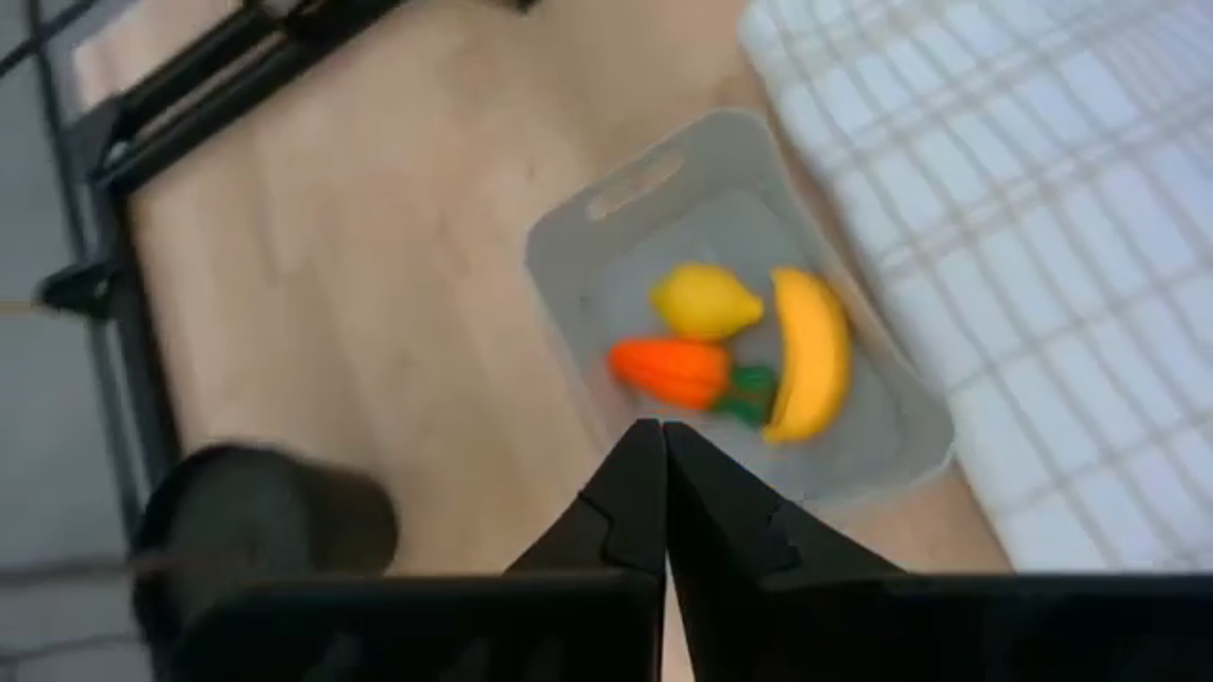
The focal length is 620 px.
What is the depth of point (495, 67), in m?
0.437
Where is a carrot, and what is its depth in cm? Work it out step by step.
Pixel: (675, 370)
Edges: (609, 361), (729, 381)
Size in the image = √((729 − 609)² + (381 − 361)²) = 122 px
Physical size ≈ 6.8 cm
Distance from the camera = focal length × physical size ÷ size in the image = 620 × 6.8 ÷ 122 = 34.6 cm
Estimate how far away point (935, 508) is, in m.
0.312
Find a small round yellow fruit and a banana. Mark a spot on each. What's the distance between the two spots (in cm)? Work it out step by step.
Small round yellow fruit: pixel (707, 300), depth ≈ 32.6 cm
Banana: pixel (812, 355), depth ≈ 31.0 cm
Offset across the image ≈ 5.8 cm
Depth offset = 32.6 − 31.0 = 1.6 cm
Total distance = √(offset across the image² + depth offset²) = √(5.8² + 1.6²) = 6.0 cm
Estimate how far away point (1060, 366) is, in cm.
29.6
